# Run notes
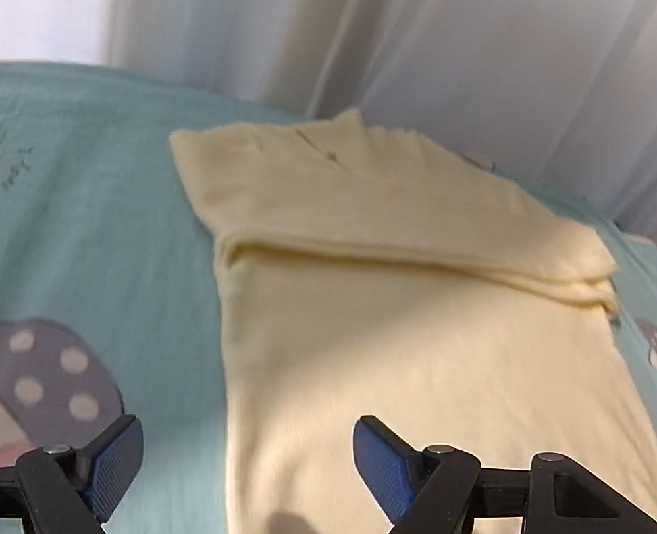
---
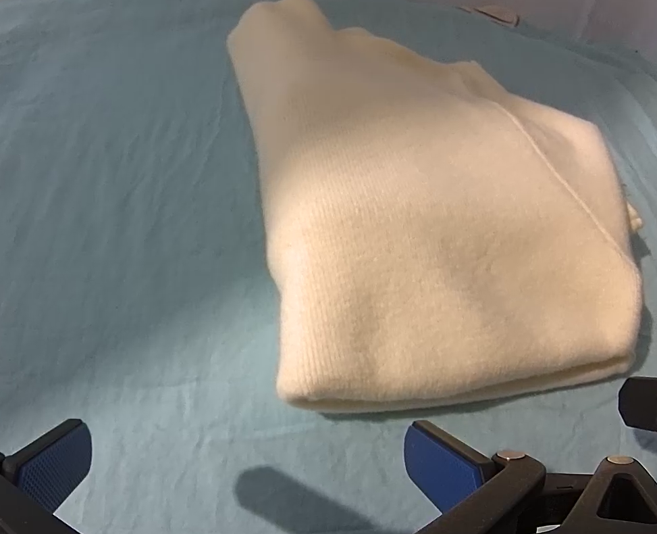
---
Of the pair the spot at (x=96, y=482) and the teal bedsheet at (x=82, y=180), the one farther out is the teal bedsheet at (x=82, y=180).
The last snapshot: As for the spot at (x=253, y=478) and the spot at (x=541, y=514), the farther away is the spot at (x=253, y=478).
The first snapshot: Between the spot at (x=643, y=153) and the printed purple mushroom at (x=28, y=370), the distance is 92.4 centimetres.
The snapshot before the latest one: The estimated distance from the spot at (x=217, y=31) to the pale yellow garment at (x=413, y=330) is 42.0 centimetres.
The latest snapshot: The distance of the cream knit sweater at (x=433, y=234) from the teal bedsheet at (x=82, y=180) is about 19.7 centimetres.
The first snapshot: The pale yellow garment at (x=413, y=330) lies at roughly 35.9 centimetres from the camera.
